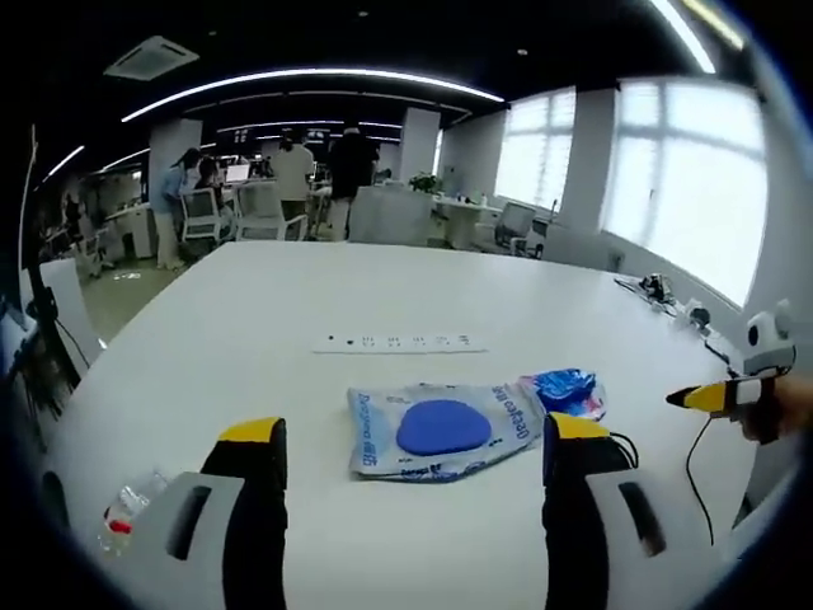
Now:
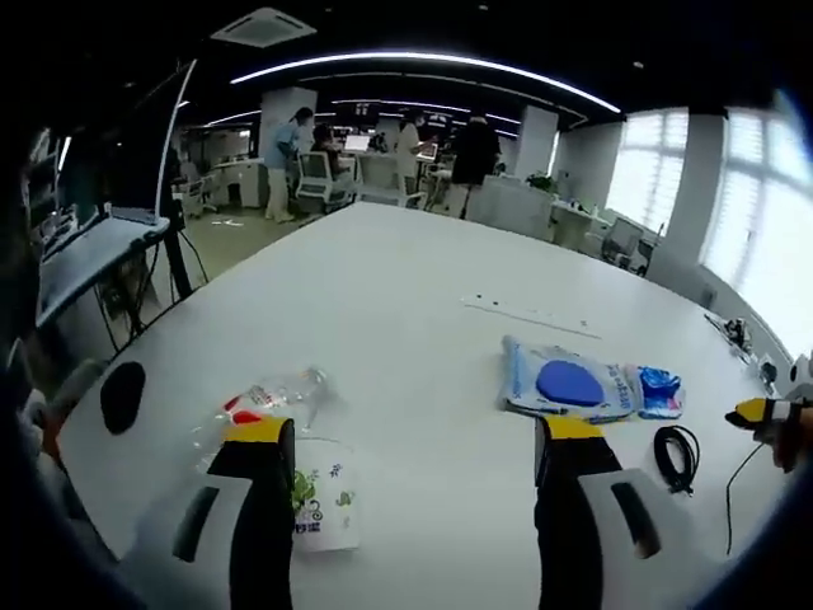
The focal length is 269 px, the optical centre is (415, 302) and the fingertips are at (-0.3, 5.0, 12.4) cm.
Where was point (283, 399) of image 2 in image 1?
[138, 505]
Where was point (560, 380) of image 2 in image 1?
[429, 427]
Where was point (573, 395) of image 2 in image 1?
[448, 442]
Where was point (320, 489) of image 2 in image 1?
out of view
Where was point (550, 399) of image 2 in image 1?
[418, 455]
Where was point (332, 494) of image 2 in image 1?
out of view
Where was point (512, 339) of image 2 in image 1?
[357, 393]
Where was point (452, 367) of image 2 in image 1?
[296, 437]
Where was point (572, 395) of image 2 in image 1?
[446, 443]
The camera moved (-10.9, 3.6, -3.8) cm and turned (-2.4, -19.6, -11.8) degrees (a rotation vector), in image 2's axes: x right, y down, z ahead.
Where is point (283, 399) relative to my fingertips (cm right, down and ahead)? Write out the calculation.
In image 1: (138, 505)
Lens distortion: too large to triangulate
Depth ~ 18.8 cm
Right of the camera ~ -10.6 cm
Down from the camera ~ 7.8 cm
Offset = (right, down, depth) - fingertips = (-10.6, 7.8, 18.8) - (-0.3, 5.0, 12.4) = (-10.3, 2.8, 6.4) cm
Between the fingers? no
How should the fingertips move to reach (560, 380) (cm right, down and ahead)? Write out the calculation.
In image 1: (429, 427)
Lens distortion: too large to triangulate
Depth ~ 30.2 cm
Right of the camera ~ 18.9 cm
Down from the camera ~ 10.1 cm
Offset = (right, down, depth) - fingertips = (18.9, 10.1, 30.2) - (-0.3, 5.0, 12.4) = (19.2, 5.1, 17.8) cm
Between the fingers? no
